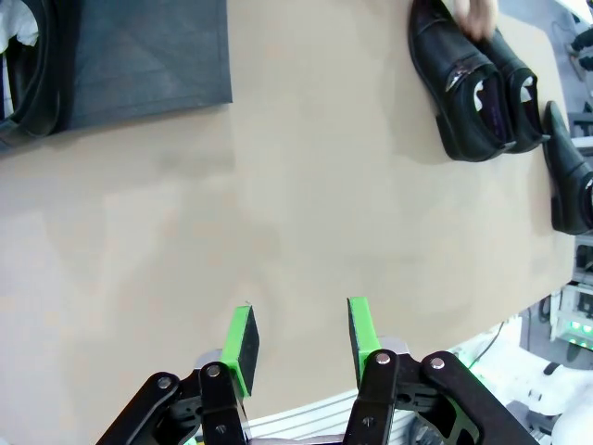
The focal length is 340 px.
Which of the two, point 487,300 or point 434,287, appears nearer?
point 434,287

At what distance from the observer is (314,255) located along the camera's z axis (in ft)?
1.338

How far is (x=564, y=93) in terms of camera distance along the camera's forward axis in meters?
1.881

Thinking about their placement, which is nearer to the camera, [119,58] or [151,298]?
[119,58]

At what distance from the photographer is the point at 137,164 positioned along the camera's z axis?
13.20 inches

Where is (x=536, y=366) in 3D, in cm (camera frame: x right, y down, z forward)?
(51.5, 29.9, 55.4)

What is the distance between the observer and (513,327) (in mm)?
722

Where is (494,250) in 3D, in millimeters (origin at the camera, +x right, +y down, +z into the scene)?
(333, 38, 507)

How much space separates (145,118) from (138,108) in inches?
2.44

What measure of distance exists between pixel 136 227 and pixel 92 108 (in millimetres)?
139

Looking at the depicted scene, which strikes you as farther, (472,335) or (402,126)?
(472,335)

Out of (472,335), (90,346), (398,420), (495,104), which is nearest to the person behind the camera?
(90,346)

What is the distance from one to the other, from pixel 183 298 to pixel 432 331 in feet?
1.203

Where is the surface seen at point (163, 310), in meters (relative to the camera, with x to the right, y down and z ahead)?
(-0.155, 0.094, 0.358)

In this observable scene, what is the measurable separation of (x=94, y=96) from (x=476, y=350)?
0.840 metres

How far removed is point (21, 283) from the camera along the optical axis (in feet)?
0.983

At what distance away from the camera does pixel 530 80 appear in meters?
0.397

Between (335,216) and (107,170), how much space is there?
273mm

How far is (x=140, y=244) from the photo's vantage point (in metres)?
0.344

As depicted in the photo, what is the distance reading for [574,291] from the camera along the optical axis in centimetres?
186.6

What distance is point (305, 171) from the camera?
39.4 centimetres

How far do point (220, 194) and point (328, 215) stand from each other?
13.1 centimetres

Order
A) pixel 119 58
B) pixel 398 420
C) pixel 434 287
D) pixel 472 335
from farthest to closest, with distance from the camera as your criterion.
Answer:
pixel 398 420 > pixel 472 335 > pixel 434 287 > pixel 119 58
